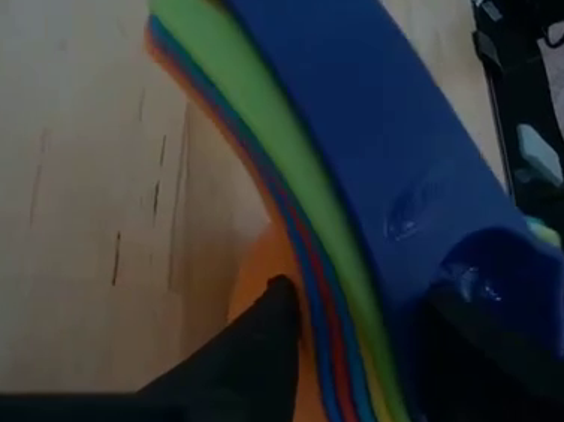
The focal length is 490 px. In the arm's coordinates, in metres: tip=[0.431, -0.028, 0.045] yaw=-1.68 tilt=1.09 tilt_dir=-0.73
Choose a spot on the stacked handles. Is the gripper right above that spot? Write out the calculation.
Stacked handles: at (341, 347)
Where the gripper would land: (359, 302)
Gap right in the image ≈ -0.012 m
Gap up in the image ≈ -0.012 m
Image right, in the arm's axes = (cos(yaw), sin(yaw)) = (cos(-1.68), sin(-1.68)) = (-0.109, -0.994)
Image up, in the arm's axes = (-sin(yaw), cos(yaw)) = (0.994, -0.109)
Move = gap right × image right + gap up × image up = -0.012 × (-0.109, -0.994) + (-0.012) × (0.994, -0.109) = (-0.011, 0.013) m
New position = tip + move = (0.431, -0.028) + (-0.011, 0.013) = (0.420, -0.015) m
Distance to move = √((-0.011)² + 0.013²) = 0.017 m
Lined up (within 0.02 m)? 0.017 < 0.02, so yes
